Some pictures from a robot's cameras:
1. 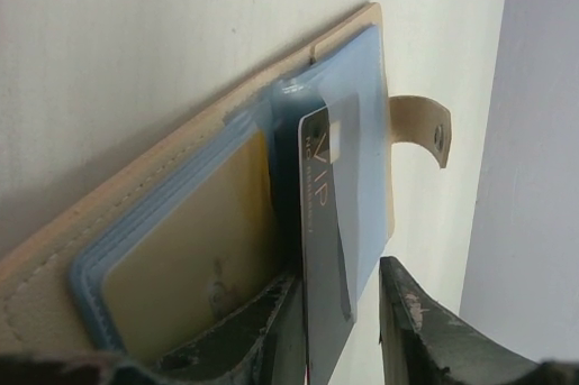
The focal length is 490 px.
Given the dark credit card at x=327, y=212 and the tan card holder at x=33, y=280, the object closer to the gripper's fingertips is the dark credit card.
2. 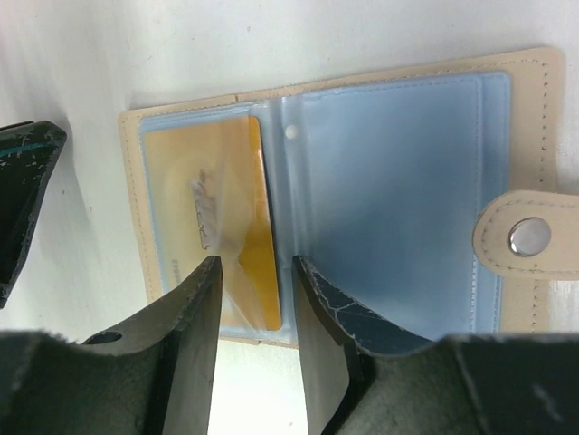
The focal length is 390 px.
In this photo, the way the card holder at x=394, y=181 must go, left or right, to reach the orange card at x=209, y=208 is left.
